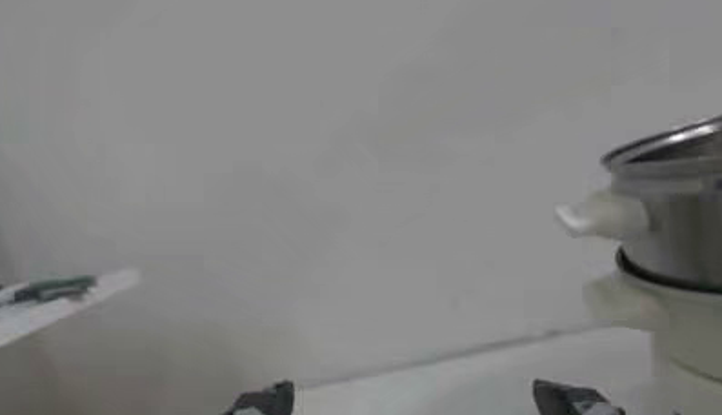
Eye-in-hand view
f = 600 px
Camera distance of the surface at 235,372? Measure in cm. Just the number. 79.2
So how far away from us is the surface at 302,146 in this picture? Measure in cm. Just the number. 73.8
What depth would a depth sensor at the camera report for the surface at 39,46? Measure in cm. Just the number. 77.8
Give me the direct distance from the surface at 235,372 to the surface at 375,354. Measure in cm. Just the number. 19.2
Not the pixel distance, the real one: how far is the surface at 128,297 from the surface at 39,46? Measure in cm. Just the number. 33.5
